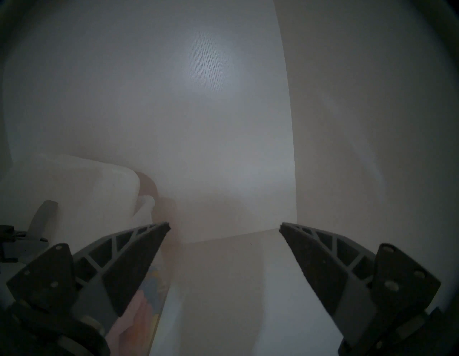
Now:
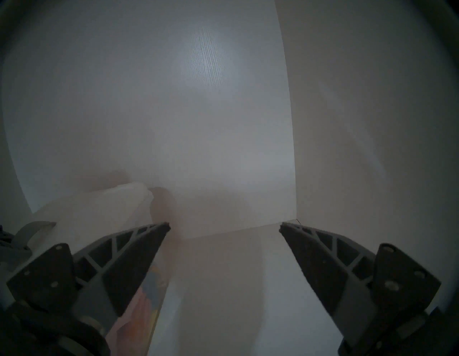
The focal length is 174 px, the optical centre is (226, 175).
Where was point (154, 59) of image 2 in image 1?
[155, 63]
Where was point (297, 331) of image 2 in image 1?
[297, 335]
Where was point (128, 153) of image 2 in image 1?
[129, 157]
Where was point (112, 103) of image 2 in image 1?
[113, 107]
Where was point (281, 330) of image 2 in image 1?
[282, 334]
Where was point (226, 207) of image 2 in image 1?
[226, 211]
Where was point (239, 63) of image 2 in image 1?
[240, 68]
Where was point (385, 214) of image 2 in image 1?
[384, 220]
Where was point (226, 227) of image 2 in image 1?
[226, 231]
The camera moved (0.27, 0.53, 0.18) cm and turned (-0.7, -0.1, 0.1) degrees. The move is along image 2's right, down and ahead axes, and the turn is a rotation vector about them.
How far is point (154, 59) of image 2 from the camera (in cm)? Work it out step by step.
In image 1: (155, 63)
Lens distortion: too large to triangulate
Depth by eye ≈ 38.9 cm
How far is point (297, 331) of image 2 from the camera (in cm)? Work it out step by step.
In image 1: (297, 335)
Lens distortion: too large to triangulate
Depth by eye ≈ 24.6 cm
